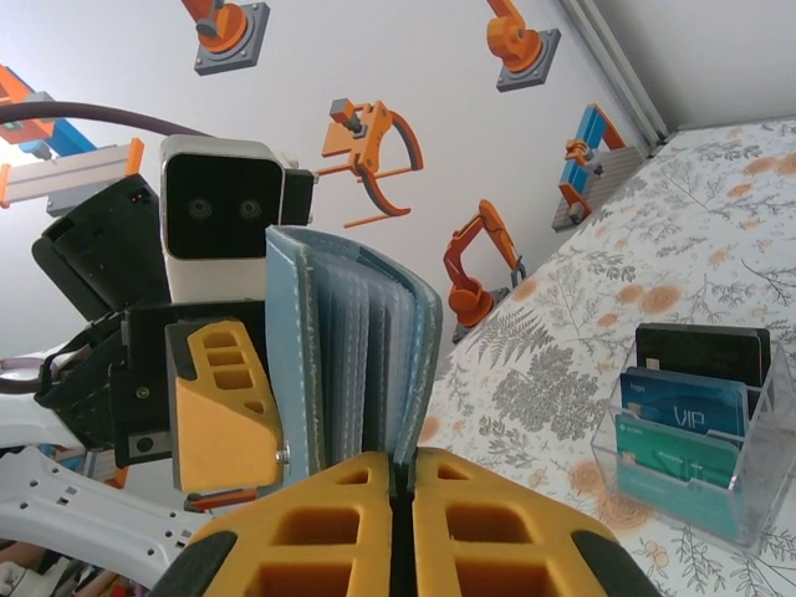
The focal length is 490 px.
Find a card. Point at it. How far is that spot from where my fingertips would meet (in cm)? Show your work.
Where the fingertips would meet: at (402, 476), depth ~ 9.4 cm
Card: at (692, 403), depth ~ 33.0 cm
Ahead = object depth - fingertip depth = 33.0 - 9.4 = 23.6 cm
Right of the fingertips ~ 19.8 cm
Down from the fingertips ~ 3.8 cm
Distance = sqrt(ahead**2 + right**2 + down**2) = sqrt(23.6**2 + 19.8**2 + 3.8**2) = 31.0 cm
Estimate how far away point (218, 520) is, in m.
0.066
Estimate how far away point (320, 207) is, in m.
0.705
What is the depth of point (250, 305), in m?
0.199
